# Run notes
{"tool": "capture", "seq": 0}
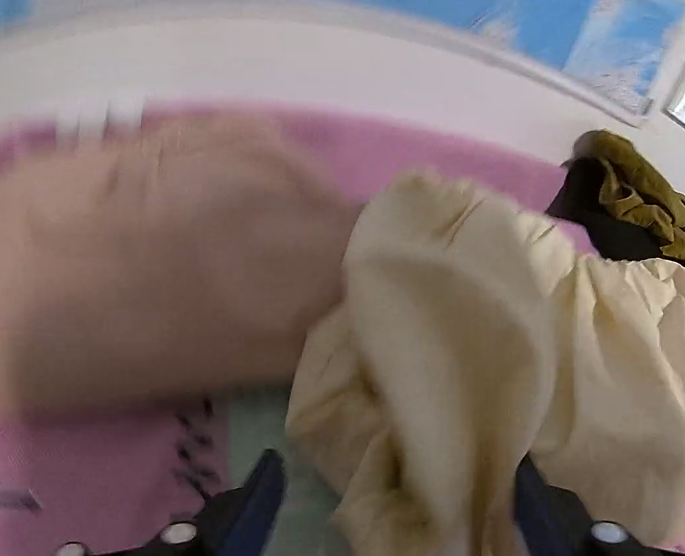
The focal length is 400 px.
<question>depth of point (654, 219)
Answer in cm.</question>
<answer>35.0 cm.</answer>
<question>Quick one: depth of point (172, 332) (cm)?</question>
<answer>16.6 cm.</answer>
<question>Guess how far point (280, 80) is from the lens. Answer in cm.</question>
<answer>34.7 cm.</answer>
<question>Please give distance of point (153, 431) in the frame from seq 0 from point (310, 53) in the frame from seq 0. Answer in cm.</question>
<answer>33.0 cm.</answer>
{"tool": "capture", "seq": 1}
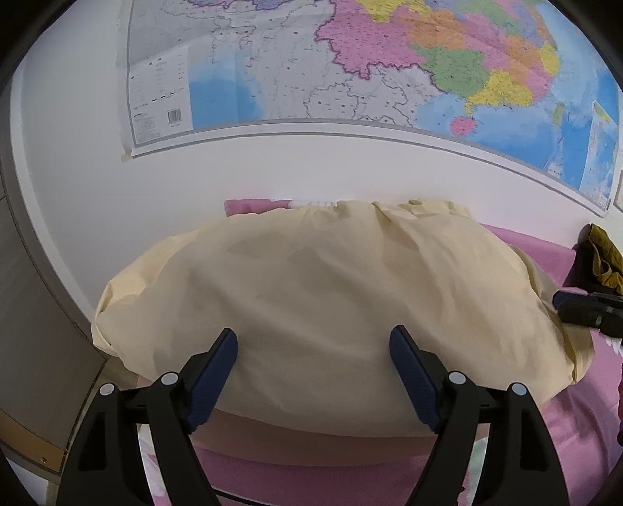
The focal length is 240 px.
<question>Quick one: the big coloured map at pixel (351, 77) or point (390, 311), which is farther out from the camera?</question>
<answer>The big coloured map at pixel (351, 77).</answer>
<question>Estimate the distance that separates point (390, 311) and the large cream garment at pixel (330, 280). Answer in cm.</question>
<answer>4.2 cm.</answer>
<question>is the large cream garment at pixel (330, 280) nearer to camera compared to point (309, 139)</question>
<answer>Yes.</answer>
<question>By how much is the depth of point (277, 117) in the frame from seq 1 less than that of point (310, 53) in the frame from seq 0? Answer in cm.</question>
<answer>8.2 cm.</answer>
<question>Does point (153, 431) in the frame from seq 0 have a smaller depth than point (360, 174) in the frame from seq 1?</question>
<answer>Yes.</answer>
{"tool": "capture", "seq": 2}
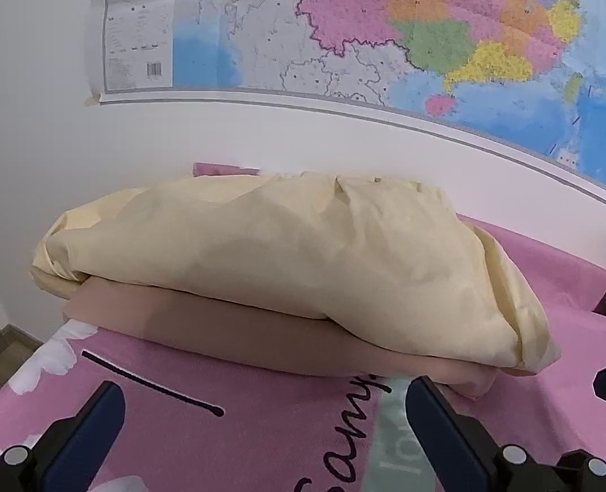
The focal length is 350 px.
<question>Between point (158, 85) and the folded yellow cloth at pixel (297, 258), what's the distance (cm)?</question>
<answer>38.9 cm.</answer>
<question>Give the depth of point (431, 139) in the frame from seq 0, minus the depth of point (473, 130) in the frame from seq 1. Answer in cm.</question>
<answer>18.6 cm.</answer>
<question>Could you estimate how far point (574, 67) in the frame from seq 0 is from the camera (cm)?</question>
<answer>35.4 cm.</answer>
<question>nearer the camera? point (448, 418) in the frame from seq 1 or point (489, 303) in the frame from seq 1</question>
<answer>Point (448, 418) in the frame from seq 1.</answer>
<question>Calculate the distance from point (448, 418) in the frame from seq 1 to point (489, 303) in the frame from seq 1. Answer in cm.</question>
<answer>11.0 cm.</answer>
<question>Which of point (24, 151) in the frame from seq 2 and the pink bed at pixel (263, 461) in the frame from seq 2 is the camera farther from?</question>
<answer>Point (24, 151) in the frame from seq 2.</answer>
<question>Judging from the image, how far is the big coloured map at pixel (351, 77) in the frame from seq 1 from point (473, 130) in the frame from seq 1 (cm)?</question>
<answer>16.4 cm.</answer>
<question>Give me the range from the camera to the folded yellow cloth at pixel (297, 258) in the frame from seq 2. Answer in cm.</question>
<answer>22.4 cm.</answer>
